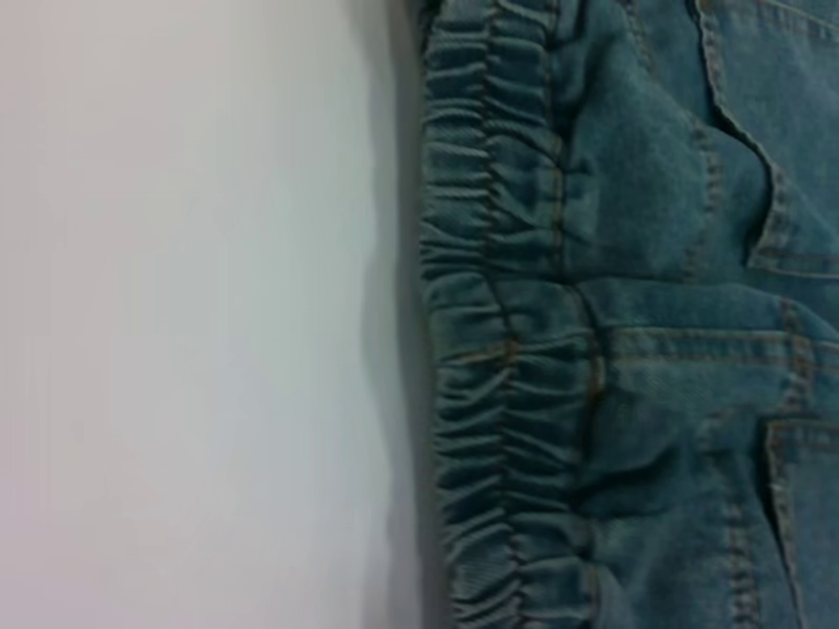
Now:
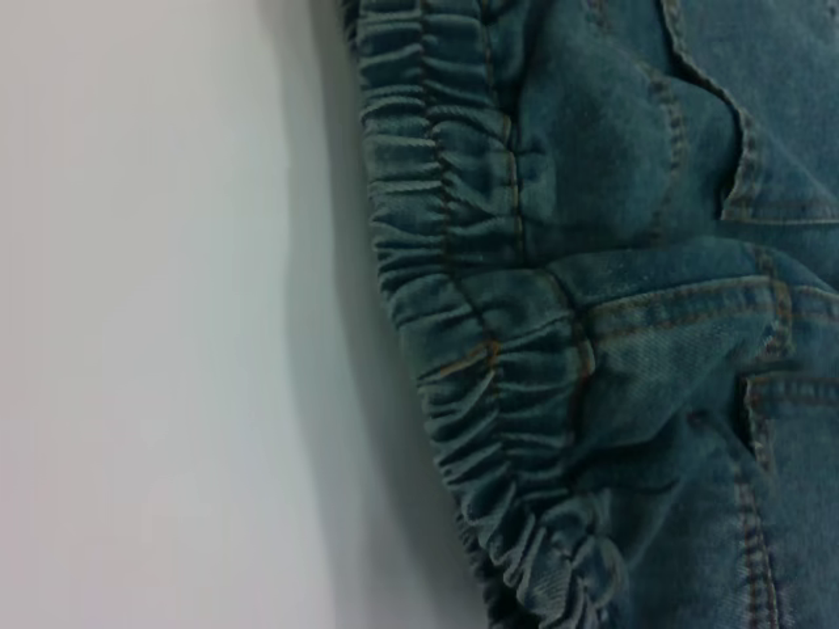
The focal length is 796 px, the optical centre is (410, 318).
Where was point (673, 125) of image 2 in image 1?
[710, 171]
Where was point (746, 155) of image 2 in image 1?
[775, 208]
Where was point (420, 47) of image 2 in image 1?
[483, 66]
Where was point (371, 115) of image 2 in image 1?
[431, 123]
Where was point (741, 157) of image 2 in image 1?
[770, 210]
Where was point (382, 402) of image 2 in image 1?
[411, 396]
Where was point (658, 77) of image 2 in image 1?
[700, 126]
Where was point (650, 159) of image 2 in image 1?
[687, 197]
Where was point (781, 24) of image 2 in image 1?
[817, 90]
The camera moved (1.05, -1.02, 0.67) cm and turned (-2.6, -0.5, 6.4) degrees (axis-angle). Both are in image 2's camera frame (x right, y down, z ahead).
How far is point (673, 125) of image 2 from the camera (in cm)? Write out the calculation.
In image 1: (710, 171)
Lens distortion: small
Without the rotation = (710, 171) rotated by (2.6, 0.5, -6.4) degrees = (701, 99)
Shift in x = 701 - 673 = 28 px
Pixels from centre = 701 - 410 = 291 px
Depth = (focal length * move right - pixels from centre * move ahead) / shift = (796 * 1.05 - 291 * 0.67) / 28 = (835.8 - 194.97) / 28 = 640.83 / 28 = 22.9 cm
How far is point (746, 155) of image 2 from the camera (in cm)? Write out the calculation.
In image 1: (775, 208)
Lens distortion: small
Without the rotation = (775, 208) rotated by (2.6, 0.5, -6.4) degrees = (770, 129)
Shift in y = 129 - 155 = -26 px
Pixels from centre = 129 - 318 = -189 px
Depth = (focal length * move down - pixels from centre * move ahead) / shift = (796 * (-1.02) - (-189) * 0.67) / (-26) = (-811.92 - (-126.63)) / (-26) = -685.29 / (-26) = 26.4 cm
